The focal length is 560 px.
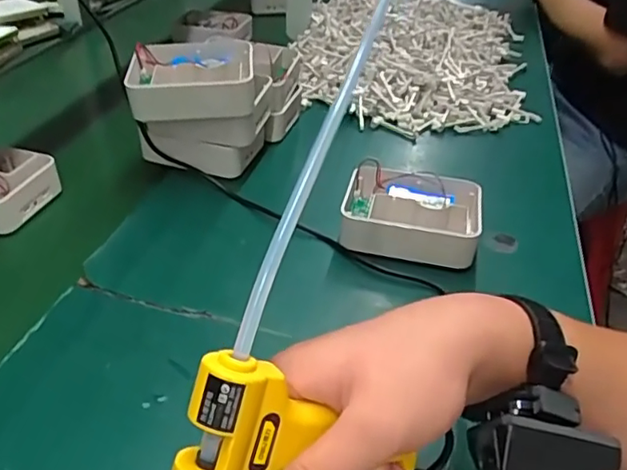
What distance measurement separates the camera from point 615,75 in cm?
106.5

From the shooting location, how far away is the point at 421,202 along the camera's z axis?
54.3 cm

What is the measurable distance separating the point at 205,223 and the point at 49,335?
0.639ft

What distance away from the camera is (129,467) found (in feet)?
1.18

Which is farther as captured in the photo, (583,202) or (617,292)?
(617,292)

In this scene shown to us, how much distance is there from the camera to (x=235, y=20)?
3.169ft

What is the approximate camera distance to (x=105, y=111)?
1127 millimetres

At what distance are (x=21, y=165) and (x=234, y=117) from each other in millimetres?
243

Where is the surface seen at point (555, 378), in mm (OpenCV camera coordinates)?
(121, 72, 288)

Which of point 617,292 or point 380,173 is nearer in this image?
point 380,173

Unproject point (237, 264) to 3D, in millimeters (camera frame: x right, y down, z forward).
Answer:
(-72, 28, 529)

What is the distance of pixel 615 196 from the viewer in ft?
3.63

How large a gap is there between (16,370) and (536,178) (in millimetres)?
639

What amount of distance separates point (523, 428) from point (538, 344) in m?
0.04

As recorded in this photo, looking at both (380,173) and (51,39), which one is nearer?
(380,173)

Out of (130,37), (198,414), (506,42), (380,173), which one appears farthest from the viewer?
(130,37)

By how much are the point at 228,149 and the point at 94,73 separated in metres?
0.61

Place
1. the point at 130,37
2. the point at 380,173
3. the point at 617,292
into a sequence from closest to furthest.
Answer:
the point at 380,173 < the point at 130,37 < the point at 617,292

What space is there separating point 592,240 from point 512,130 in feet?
1.98

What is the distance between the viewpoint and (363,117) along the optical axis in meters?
0.76

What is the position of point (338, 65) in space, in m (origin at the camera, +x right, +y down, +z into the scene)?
(0.037, -0.252, 0.839)

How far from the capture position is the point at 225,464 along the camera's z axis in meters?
0.24

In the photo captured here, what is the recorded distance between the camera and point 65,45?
3.352 feet
